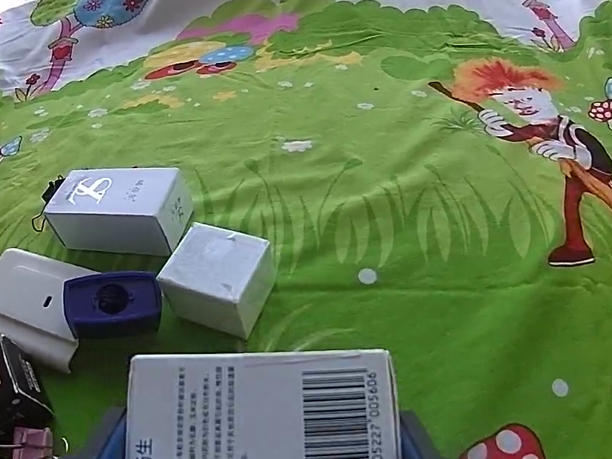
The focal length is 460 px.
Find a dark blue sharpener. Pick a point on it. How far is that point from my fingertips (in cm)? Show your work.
Where the fingertips would meet: pixel (266, 419), depth ≈ 12.9 cm
Dark blue sharpener: pixel (114, 303), depth ≈ 22.0 cm
Ahead = object depth - fingertip depth = 22.0 - 12.9 = 9.1 cm
Right of the fingertips ≈ -7.6 cm
Down from the fingertips ≈ -3.2 cm
Straight-line distance = sqrt(ahead^2 + right^2 + down^2) = sqrt(9.1^2 + (-7.6)^2 + (-3.2)^2) = 12.3 cm
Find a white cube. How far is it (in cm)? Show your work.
Pixel: (217, 279)
Edges: (201, 323), (231, 231)
Apparent size = sqrt((231 - 201)^2 + (323 - 231)^2) = 97 px
True size ≈ 4.8 cm
Distance from the camera = focal length * true size / apparent size = 460 * 4.8 / 97 = 22.8 cm
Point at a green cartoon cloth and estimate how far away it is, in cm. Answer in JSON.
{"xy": [496, 179], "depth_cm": 27.5}
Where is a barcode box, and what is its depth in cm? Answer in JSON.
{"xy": [294, 429], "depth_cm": 10.5}
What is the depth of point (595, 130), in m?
0.301
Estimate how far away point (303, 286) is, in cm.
24.6
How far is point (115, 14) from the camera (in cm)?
48.8
